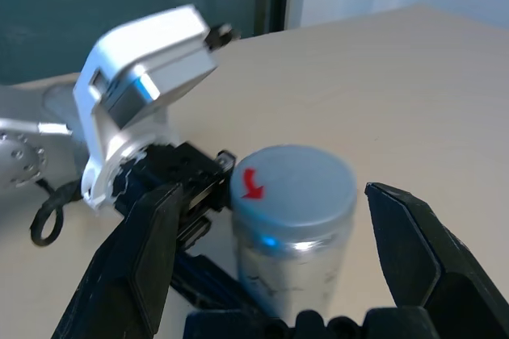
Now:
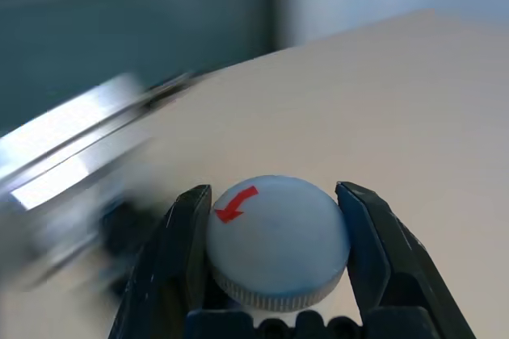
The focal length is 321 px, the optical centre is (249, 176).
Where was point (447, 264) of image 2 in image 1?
hidden
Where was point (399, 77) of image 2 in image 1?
[409, 69]
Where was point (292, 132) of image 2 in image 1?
[300, 114]
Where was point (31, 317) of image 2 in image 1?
[9, 289]
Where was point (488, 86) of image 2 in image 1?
[498, 86]
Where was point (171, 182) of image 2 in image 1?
hidden
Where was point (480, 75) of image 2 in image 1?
[490, 74]
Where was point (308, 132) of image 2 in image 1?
[316, 115]
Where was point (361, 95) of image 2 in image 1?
[371, 83]
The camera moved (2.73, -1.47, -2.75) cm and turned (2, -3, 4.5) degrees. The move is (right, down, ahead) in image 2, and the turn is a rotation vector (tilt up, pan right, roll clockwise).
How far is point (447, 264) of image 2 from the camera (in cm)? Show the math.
Match in image 1: hidden, so can't triangulate
Depth by eye ≈ 32.3 cm
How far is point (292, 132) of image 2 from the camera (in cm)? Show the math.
Match in image 1: (300, 114)
Lens distortion: small
Without the rotation = (300, 114) rotated by (-2, 3, -4.5) degrees = (312, 121)
Parallax in x = 312 - 292 = 20 px
Pixels from centre = 312 - 249 = 63 px
Depth = (focal length × move right - pixels from centre × move ahead) / parallax = (321 × 2.73 - 63 × (-2.75)) / 20 = (876.33 - (-173.25)) / 20 = 1049.58 / 20 = 52.5 cm
